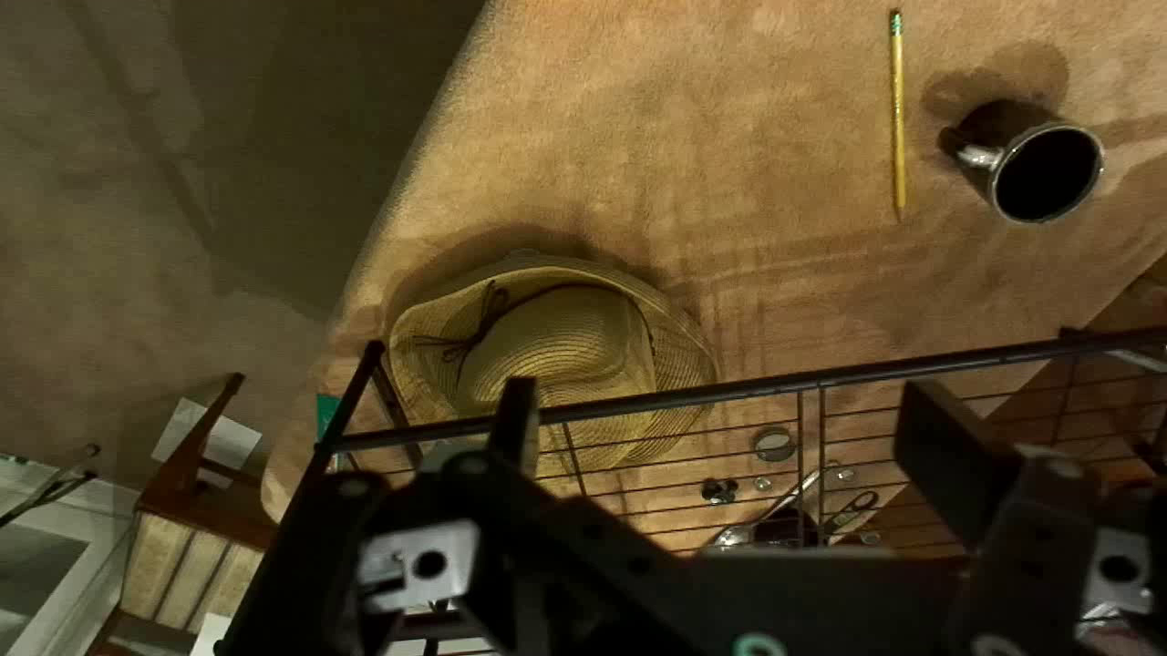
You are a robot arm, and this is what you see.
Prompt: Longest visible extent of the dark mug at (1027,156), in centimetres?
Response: 10.0 centimetres

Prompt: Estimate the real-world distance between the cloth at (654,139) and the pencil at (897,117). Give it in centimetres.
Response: 18.9 centimetres

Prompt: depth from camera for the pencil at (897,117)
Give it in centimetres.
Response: 52.2 centimetres

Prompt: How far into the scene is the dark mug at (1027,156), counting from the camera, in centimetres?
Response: 50.2 centimetres

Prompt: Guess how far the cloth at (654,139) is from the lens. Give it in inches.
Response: 21.2 inches

